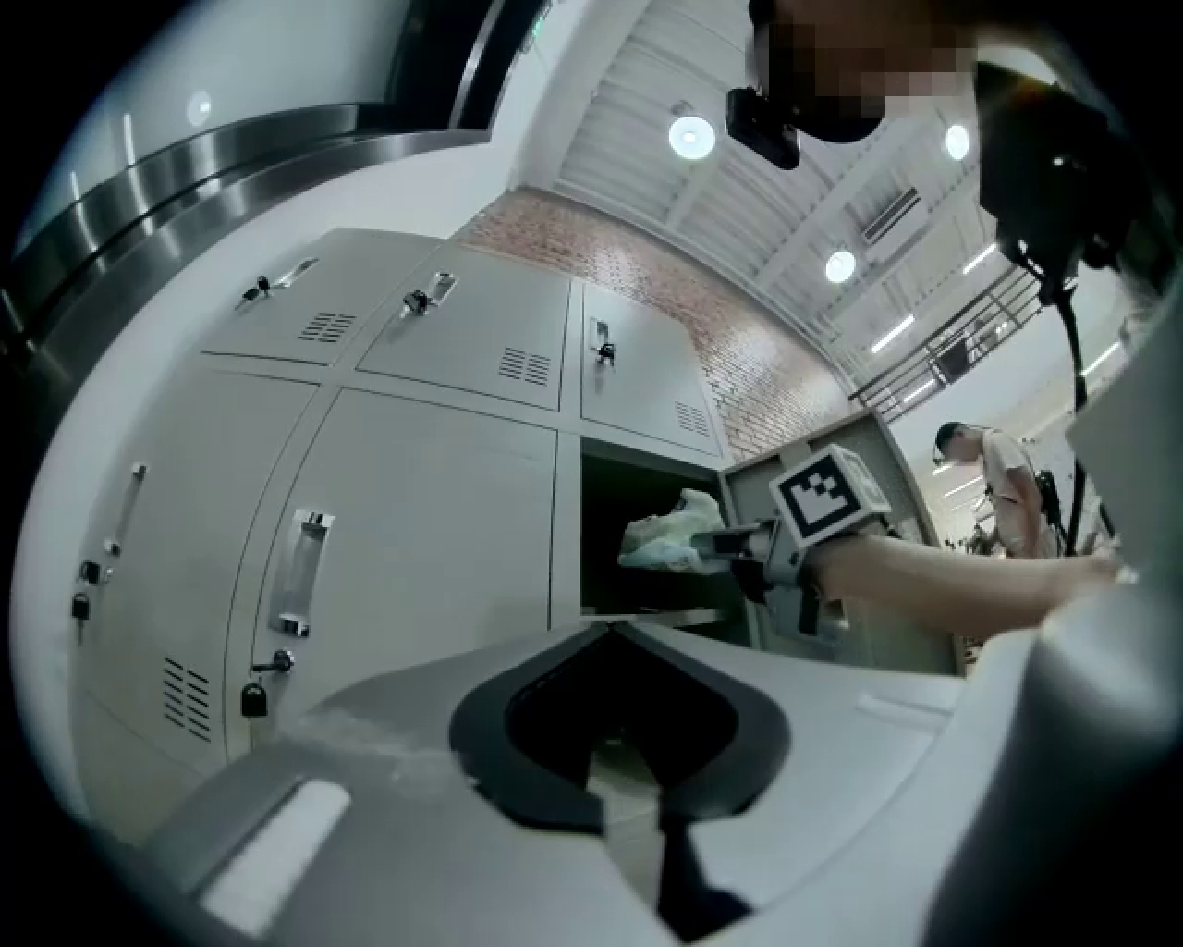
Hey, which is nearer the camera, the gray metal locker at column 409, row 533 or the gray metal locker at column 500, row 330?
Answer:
Pretty sure it's the gray metal locker at column 409, row 533.
